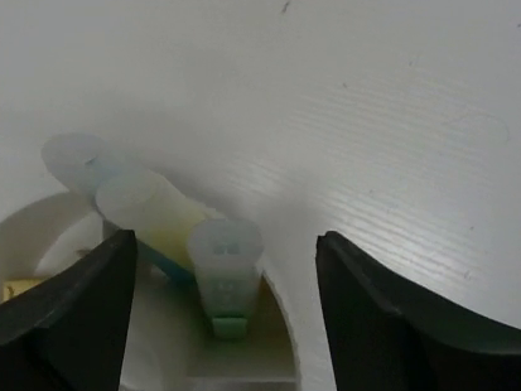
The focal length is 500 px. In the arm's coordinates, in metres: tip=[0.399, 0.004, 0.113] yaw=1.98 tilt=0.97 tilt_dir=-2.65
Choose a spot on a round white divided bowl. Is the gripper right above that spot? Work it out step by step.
Round white divided bowl: at (182, 368)
Spot straight below the gripper: (225, 246)
Error right in the picture ≈ -0.022 m
Error up in the picture ≈ -0.048 m
Picture right, in the arm's axes = (cos(yaw), sin(yaw)) = (cos(1.98), sin(1.98)) = (-0.398, 0.917)
Picture up, in the arm's axes = (-sin(yaw), cos(yaw)) = (-0.917, -0.398)
Move = error right × picture right + error up × picture up = -0.022 × (-0.398, 0.917) + (-0.048) × (-0.917, -0.398) = (0.053, -0.001) m
Target = tip + move = (0.399, 0.004) + (0.053, -0.001) = (0.452, 0.003) m
Length of the move = √(0.053² + (-0.001)²) = 0.053 m
Lined up (within 0.02 m)? 0.053 ≥ 0.02, so no
